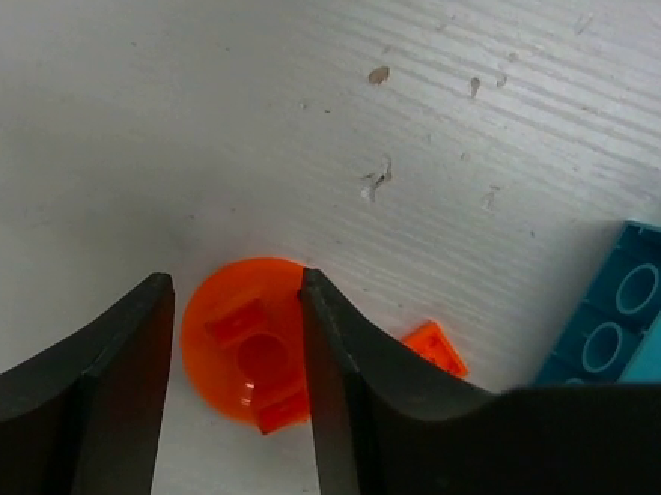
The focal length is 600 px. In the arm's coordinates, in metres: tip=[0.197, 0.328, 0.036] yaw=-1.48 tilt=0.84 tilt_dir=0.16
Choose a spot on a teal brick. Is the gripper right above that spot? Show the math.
Teal brick: at (639, 316)
Going straight down, the gripper lands at: (239, 280)
Offset right in the picture ≈ 0.092 m
Offset up in the picture ≈ -0.005 m
Picture right, in the arm's axes = (cos(yaw), sin(yaw)) = (cos(-1.48), sin(-1.48)) = (0.091, -0.996)
Picture up, in the arm's axes = (-sin(yaw), cos(yaw)) = (0.996, 0.091)
Move = offset right · picture right + offset up · picture up = 0.092 · (0.091, -0.996) + (-0.005) · (0.996, 0.091) = (0.003, -0.092) m
New position = tip + move = (0.197, 0.328) + (0.003, -0.092) = (0.200, 0.236) m
Distance to move = √(0.003² + (-0.092)²) = 0.092 m
Lined up (within 0.02 m)? 0.092 ≥ 0.02, so no
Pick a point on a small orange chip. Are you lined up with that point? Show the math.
Small orange chip: at (437, 345)
Going straight down, the gripper lands at: (239, 280)
Offset right in the picture ≈ 0.052 m
Offset up in the picture ≈ -0.018 m
Picture right, in the arm's axes = (cos(yaw), sin(yaw)) = (cos(-1.48), sin(-1.48)) = (0.091, -0.996)
Picture up, in the arm's axes = (-sin(yaw), cos(yaw)) = (0.996, 0.091)
Move = offset right · picture right + offset up · picture up = 0.052 · (0.091, -0.996) + (-0.018) · (0.996, 0.091) = (-0.013, -0.053) m
New position = tip + move = (0.197, 0.328) + (-0.013, -0.053) = (0.184, 0.275) m
Distance to move = √((-0.013)² + (-0.053)²) = 0.055 m
Lined up (within 0.02 m)? 0.055 ≥ 0.02, so no
